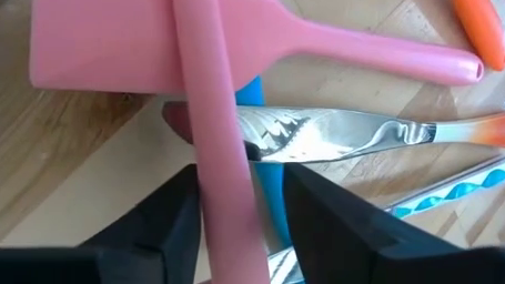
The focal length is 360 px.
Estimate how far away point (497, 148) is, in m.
0.210
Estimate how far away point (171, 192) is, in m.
0.083
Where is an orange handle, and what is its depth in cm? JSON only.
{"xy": [476, 11], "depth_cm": 15.3}
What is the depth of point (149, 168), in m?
0.109
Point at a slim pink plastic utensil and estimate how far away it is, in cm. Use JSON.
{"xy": [232, 222], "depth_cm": 8.4}
